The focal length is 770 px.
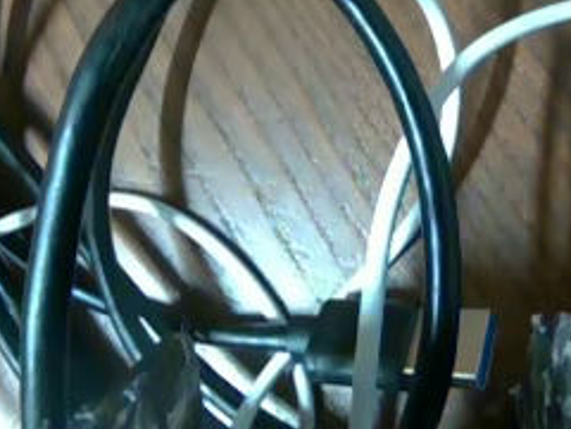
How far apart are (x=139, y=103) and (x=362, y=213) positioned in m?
0.052

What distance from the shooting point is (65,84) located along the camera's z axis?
0.164 m

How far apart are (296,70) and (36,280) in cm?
7.9

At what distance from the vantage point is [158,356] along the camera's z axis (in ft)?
0.317

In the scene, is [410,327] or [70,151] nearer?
[70,151]

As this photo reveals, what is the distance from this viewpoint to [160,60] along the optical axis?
0.518 feet

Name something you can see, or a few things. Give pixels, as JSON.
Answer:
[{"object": "metal-tipped black plug", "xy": [403, 351]}]

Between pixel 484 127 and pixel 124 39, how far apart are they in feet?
0.256

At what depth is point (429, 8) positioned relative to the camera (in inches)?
5.07

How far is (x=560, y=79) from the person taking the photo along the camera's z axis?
0.440ft

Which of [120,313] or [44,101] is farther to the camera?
[44,101]

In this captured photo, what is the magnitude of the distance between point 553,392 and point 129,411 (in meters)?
0.044

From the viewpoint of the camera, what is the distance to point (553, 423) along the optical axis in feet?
0.262

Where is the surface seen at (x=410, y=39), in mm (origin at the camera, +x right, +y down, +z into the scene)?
(24, -33, 142)

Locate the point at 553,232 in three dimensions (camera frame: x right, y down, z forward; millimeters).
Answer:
(47, 3, 134)

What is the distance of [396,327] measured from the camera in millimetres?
125

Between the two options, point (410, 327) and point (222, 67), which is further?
point (222, 67)

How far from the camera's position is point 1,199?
6.45 inches
